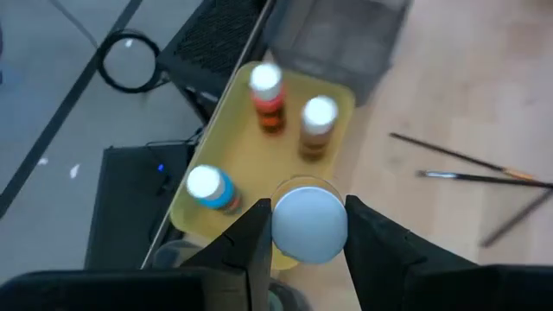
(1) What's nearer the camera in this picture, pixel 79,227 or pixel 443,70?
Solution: Pixel 443,70 is closer.
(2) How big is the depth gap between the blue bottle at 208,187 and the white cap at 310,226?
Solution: Just about 137 mm.
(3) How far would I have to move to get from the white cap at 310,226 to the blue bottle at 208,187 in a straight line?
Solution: I'd say 152 mm.
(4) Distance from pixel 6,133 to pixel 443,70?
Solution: 1753 mm or so.
